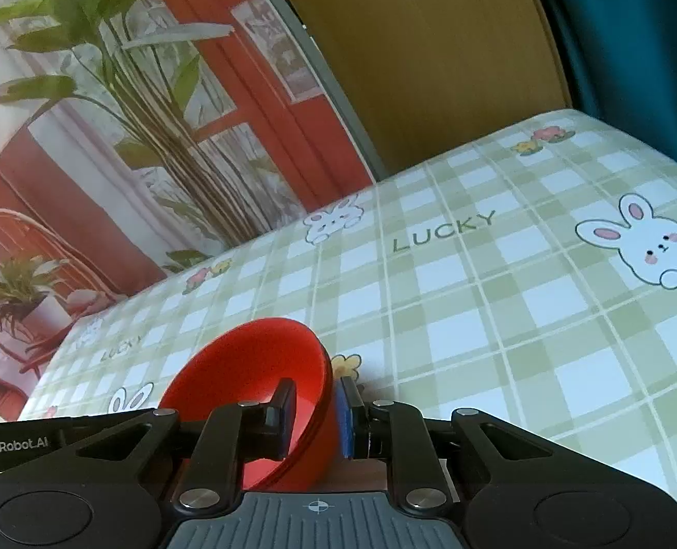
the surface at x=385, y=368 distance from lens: 24 cm
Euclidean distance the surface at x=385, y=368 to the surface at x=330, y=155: 33 cm
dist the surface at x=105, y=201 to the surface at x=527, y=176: 58 cm
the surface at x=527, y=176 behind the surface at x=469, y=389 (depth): 13 cm
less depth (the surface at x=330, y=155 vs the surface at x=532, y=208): the surface at x=532, y=208
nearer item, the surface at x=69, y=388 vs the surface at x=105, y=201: the surface at x=69, y=388
